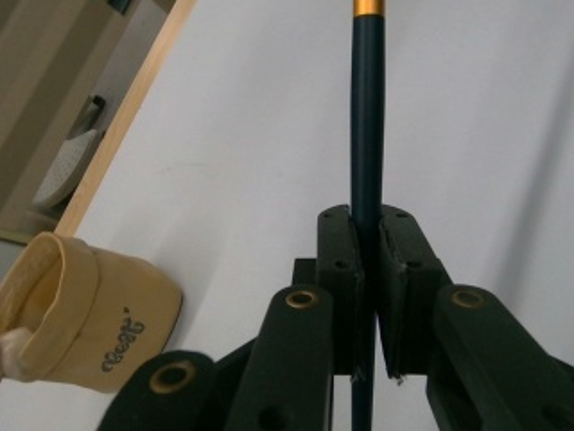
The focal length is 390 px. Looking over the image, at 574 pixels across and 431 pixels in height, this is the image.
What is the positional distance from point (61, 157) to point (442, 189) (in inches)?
76.50

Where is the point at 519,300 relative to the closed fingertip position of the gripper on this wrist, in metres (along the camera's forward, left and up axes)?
(0.033, -0.071, -0.026)

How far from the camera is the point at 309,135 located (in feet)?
0.804

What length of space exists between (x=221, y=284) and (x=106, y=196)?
0.188 meters

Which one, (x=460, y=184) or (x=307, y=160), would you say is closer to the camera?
(x=460, y=184)

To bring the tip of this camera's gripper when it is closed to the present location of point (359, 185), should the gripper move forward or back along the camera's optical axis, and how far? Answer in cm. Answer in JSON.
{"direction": "back", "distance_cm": 2.4}

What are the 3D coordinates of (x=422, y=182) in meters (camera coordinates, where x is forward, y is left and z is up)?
(0.187, -0.067, 0.016)

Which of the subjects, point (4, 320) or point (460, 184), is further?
point (4, 320)

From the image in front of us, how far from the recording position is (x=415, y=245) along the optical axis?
0.082 m

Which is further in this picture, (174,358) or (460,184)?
(460,184)

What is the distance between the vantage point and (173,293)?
0.256 metres

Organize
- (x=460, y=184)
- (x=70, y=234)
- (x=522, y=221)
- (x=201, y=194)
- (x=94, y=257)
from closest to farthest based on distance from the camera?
1. (x=522, y=221)
2. (x=460, y=184)
3. (x=94, y=257)
4. (x=201, y=194)
5. (x=70, y=234)

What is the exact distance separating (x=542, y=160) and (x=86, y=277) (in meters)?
0.229

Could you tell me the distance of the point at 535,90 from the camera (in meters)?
0.167

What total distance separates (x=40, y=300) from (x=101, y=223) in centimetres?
11.7

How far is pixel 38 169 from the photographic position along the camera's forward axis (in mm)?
1304

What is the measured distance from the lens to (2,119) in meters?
1.206

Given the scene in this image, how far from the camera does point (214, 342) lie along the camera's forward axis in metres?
0.235

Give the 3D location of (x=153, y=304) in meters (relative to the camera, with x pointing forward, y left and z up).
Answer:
(0.241, 0.079, -0.053)

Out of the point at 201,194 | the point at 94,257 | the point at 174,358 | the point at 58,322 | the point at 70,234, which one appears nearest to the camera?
the point at 174,358

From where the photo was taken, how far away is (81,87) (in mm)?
1348

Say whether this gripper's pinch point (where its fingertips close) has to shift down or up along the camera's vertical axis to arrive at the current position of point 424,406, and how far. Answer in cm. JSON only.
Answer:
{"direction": "down", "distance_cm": 7.0}

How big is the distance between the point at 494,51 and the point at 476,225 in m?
0.093

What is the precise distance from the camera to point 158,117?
369 mm

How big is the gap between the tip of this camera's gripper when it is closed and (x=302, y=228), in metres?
0.111

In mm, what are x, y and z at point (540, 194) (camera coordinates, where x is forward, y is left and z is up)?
(152, -106, 9)

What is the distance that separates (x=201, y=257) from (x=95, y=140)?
5.631ft
